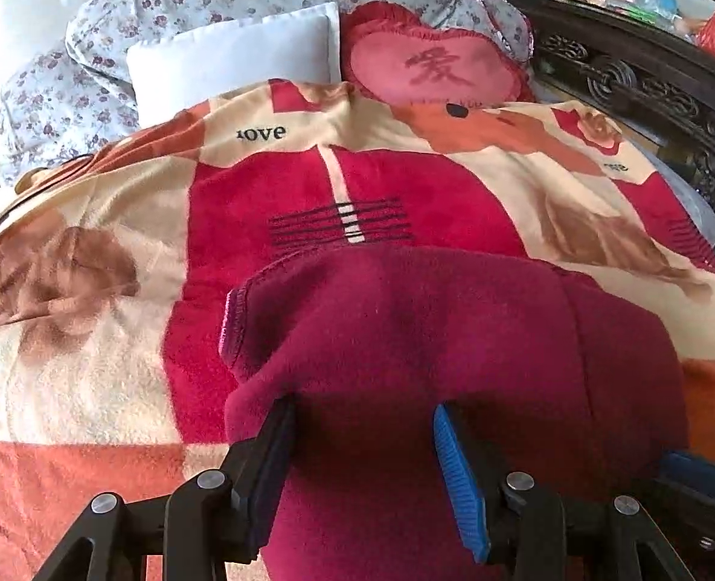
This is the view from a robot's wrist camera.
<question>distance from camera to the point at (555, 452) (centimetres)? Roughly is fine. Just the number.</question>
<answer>11</answer>
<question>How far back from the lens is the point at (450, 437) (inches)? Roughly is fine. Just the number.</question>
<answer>4</answer>
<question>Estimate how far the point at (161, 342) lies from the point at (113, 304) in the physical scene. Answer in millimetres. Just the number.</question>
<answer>66</answer>
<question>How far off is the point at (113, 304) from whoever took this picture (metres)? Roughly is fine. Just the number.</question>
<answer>0.19</answer>
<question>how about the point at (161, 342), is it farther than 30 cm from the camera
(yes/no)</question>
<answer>No.</answer>
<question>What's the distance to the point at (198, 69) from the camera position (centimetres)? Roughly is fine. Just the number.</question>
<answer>51</answer>
